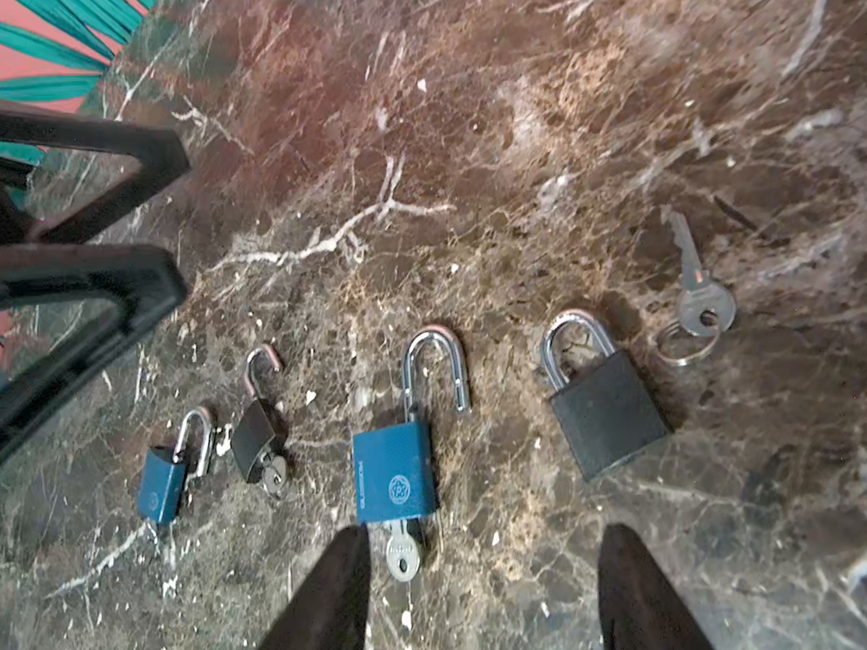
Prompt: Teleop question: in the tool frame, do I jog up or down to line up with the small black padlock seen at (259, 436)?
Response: Down.

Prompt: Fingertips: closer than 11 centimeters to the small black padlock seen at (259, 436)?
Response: No.

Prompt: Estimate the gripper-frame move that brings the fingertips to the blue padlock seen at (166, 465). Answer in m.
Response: Left 0.198 meters / down 0.176 meters / forward 0.184 meters.

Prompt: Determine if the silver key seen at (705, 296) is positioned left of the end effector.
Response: No.

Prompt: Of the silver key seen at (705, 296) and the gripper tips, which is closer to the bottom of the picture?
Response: The gripper tips.

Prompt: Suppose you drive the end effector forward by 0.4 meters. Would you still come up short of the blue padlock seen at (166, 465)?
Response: No.

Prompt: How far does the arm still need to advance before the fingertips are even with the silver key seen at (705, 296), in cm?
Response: 7.8 centimeters.

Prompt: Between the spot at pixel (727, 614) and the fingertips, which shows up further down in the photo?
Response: The spot at pixel (727, 614).

